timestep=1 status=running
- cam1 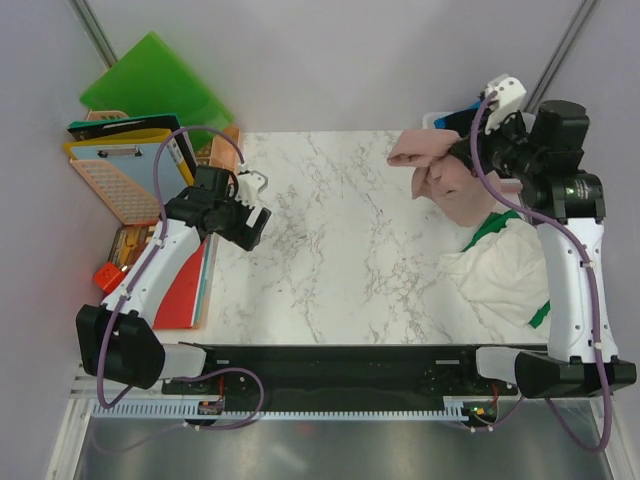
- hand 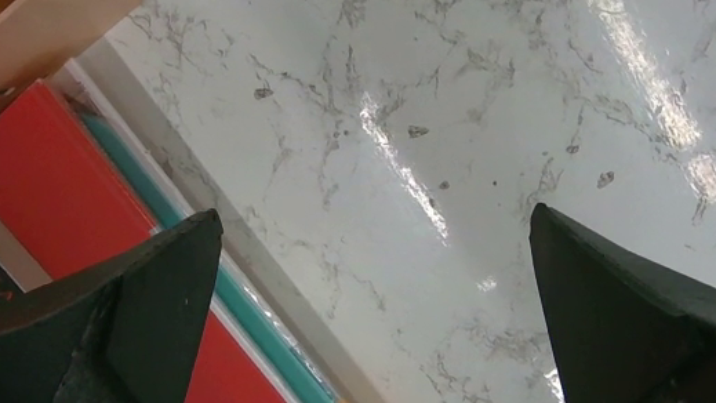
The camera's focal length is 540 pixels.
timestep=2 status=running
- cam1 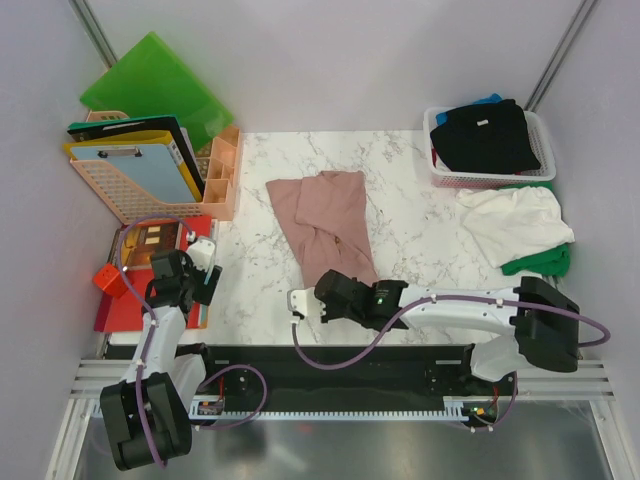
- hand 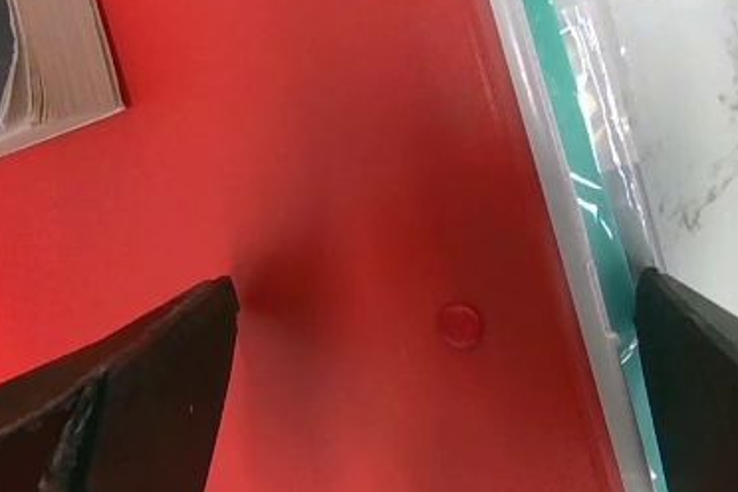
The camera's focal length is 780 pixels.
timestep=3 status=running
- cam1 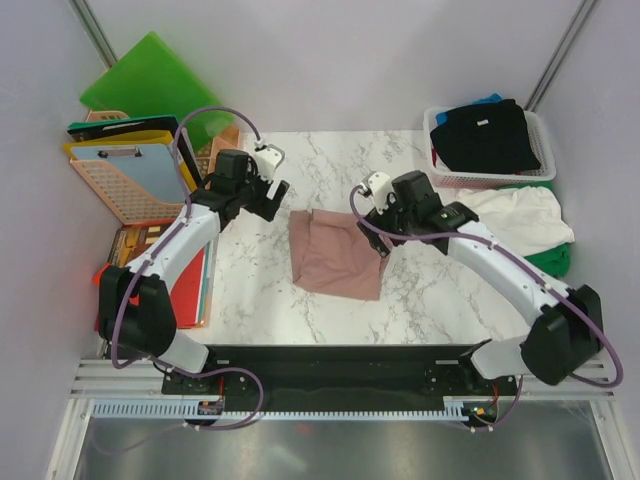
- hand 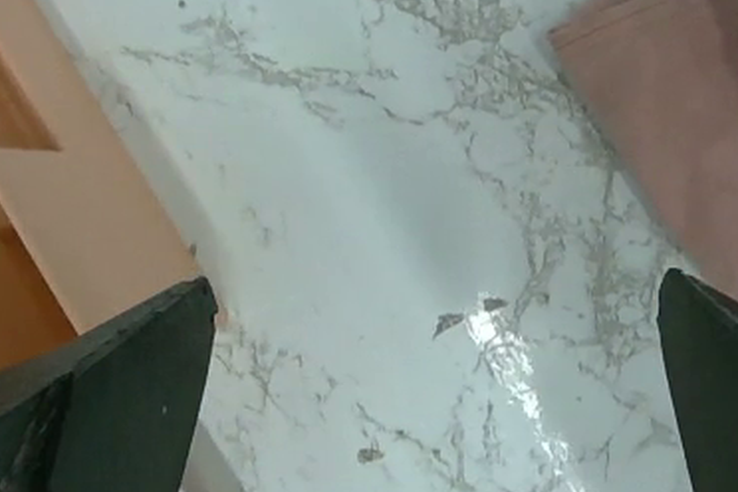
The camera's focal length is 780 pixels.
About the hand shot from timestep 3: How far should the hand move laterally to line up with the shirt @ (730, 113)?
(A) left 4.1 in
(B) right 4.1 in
B
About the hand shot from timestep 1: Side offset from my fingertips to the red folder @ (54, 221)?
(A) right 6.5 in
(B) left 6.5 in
B
